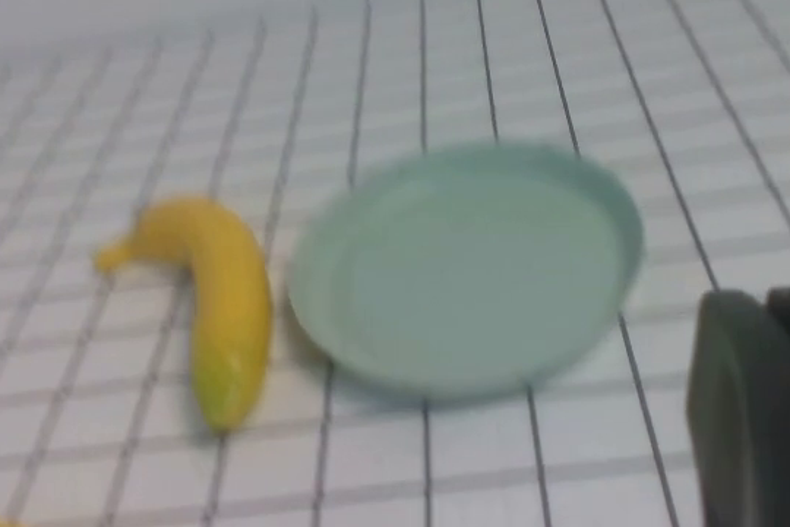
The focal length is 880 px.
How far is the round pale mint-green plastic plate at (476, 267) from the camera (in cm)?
42.8
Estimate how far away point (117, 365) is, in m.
0.447
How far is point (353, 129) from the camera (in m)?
0.575
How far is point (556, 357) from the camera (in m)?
0.375
